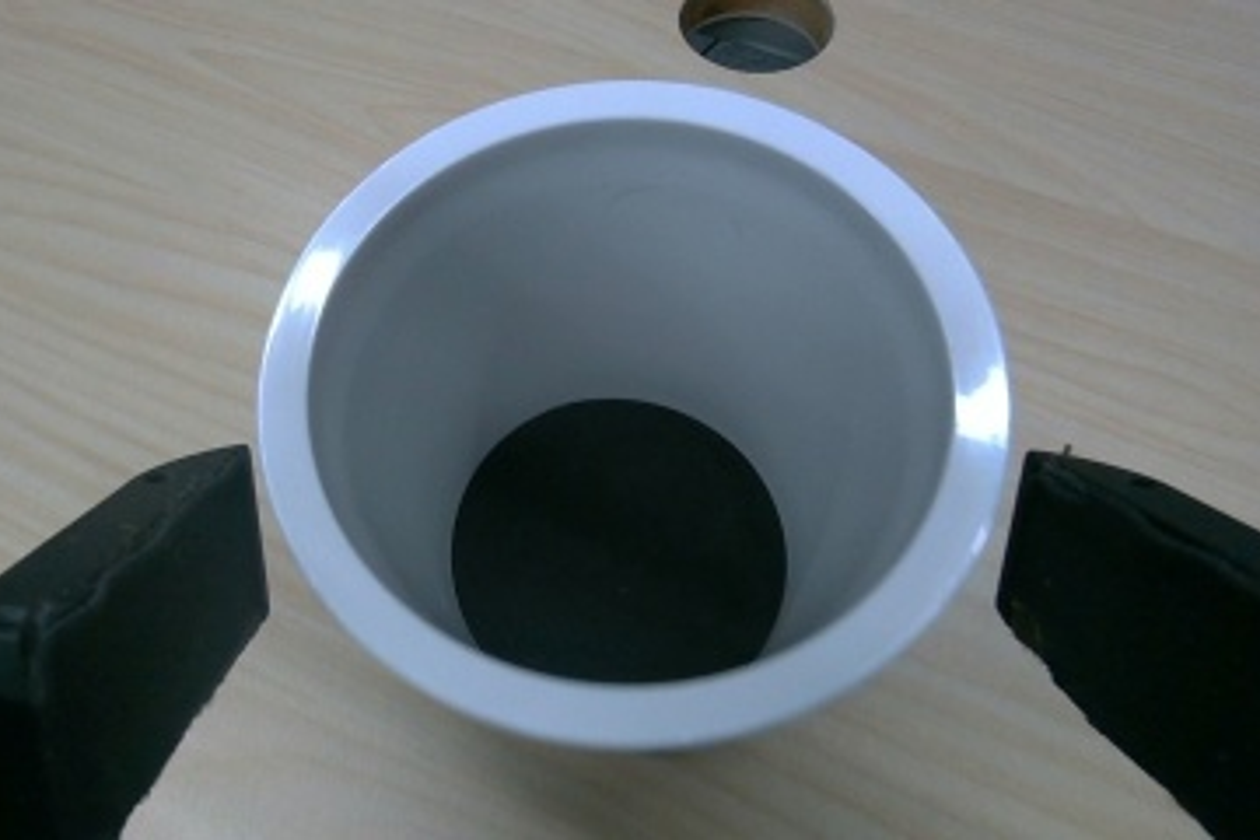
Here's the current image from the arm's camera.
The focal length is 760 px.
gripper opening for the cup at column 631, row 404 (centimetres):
11
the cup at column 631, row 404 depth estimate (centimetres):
19
